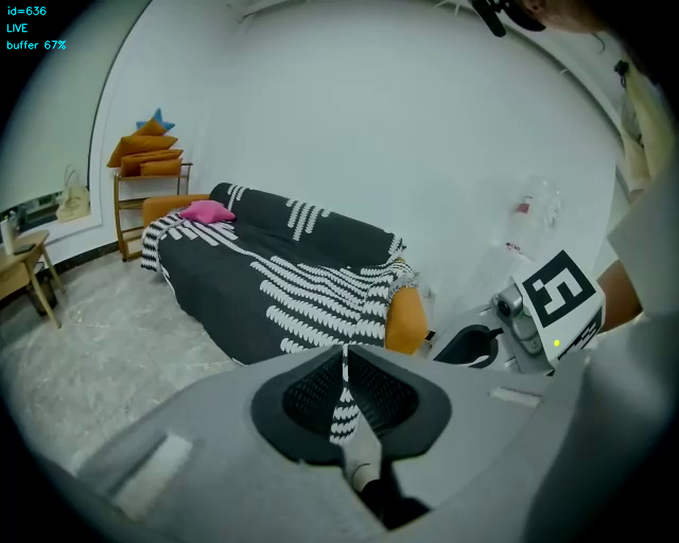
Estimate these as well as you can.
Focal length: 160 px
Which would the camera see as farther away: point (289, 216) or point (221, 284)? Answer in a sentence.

My answer is point (289, 216).

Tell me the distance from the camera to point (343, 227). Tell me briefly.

Estimated at 91.2 cm.

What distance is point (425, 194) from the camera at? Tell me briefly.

Roughly 80.5 cm.

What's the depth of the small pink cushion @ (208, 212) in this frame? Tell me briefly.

83.5 cm from the camera.

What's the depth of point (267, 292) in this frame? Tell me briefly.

Roughly 52.7 cm from the viewpoint.

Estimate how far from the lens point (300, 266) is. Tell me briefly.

About 74.3 cm.

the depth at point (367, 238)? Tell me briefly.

Estimated at 89.4 cm.

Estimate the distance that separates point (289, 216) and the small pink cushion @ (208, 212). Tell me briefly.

Somewhere around 54.4 cm.

